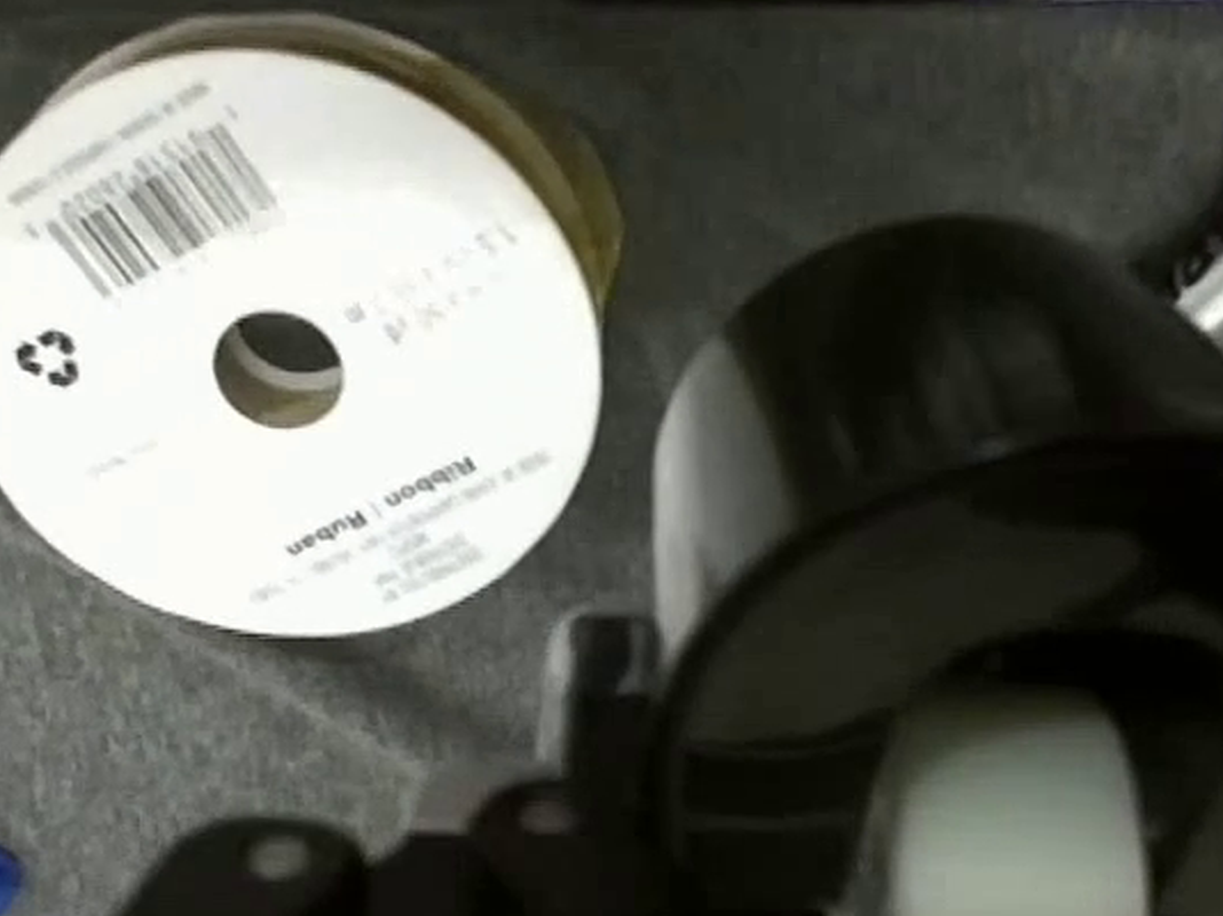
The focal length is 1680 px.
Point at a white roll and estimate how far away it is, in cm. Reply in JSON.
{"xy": [1001, 853], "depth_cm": 14.8}
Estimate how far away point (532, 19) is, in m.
0.26
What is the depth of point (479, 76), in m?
0.26
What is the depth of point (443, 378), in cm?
26.2
